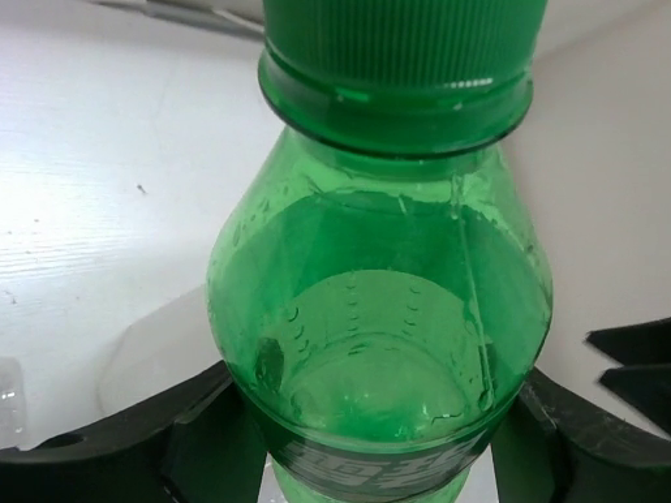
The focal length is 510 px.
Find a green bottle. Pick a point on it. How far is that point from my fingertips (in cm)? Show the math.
Where the fingertips would meet: at (380, 349), depth ≈ 14.9 cm
Green bottle: at (378, 283), depth ≈ 7.4 cm
Forward = object depth - fingertip depth = 7.4 - 14.9 = -7.5 cm
Right of the fingertips ≈ 0.2 cm
Down from the fingertips ≈ -1.8 cm
Straight-line distance = √(forward² + right² + down²) = √((-7.5)² + 0.2² + (-1.8)²) = 7.7 cm
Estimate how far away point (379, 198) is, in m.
0.07
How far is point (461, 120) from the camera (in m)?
0.06
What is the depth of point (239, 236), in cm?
8.2
